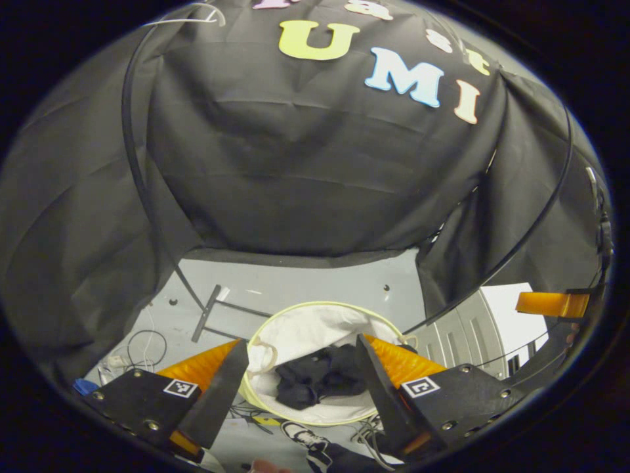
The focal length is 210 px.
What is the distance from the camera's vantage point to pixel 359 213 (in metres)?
0.98

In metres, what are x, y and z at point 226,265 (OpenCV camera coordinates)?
(-0.487, 0.184, 1.074)

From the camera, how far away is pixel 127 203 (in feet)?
1.86

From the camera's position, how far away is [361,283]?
1092mm

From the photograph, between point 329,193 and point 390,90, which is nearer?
point 390,90

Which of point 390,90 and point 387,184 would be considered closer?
point 390,90

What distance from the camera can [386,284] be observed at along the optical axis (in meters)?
1.10

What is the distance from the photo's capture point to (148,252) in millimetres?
747

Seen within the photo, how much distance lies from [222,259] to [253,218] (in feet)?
1.17

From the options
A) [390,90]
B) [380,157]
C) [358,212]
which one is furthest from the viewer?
[358,212]

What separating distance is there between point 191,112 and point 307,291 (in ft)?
3.44

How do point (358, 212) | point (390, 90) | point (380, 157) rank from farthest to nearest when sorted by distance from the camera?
1. point (358, 212)
2. point (380, 157)
3. point (390, 90)

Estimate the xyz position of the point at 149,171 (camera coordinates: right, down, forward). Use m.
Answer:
(-0.687, -0.316, 0.633)

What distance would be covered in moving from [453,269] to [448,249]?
0.14 meters

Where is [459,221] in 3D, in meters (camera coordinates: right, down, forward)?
(0.869, -0.103, 1.040)

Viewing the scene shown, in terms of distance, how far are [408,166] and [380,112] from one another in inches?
11.68

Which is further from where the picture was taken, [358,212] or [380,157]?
[358,212]

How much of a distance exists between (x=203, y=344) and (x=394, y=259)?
1202mm

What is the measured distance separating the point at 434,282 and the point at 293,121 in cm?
125.6

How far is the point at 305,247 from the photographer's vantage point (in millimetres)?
1143

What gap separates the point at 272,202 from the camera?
0.89 meters

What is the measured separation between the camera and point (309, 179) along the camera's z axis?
0.83 m

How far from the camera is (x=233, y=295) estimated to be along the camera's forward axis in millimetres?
943
